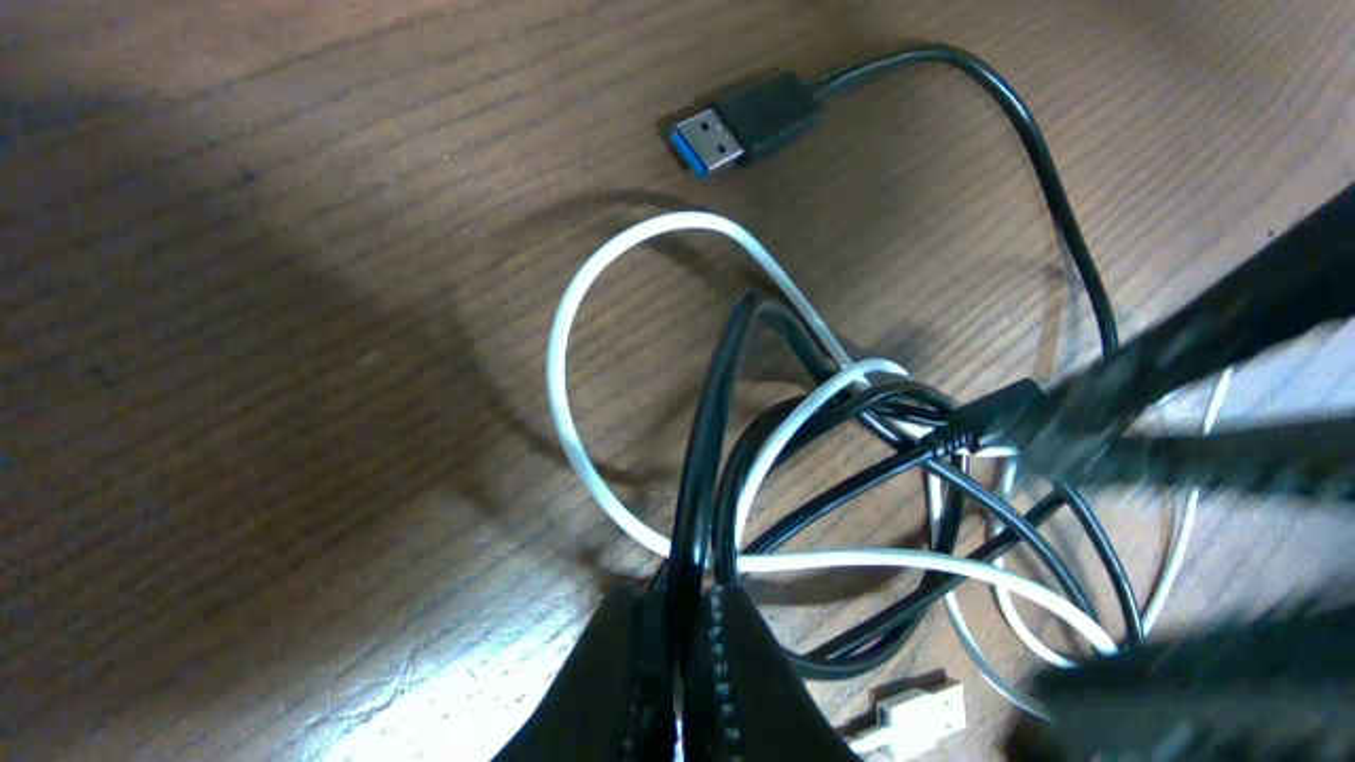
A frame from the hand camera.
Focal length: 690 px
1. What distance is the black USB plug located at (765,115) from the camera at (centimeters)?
Maybe 16.3 centimeters.
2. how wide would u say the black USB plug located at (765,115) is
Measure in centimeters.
The black USB plug located at (765,115): about 1.6 centimeters.
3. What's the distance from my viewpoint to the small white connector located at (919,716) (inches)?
I'd estimate 6.8 inches.
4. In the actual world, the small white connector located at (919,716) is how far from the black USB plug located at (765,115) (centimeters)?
15.4 centimeters or so.
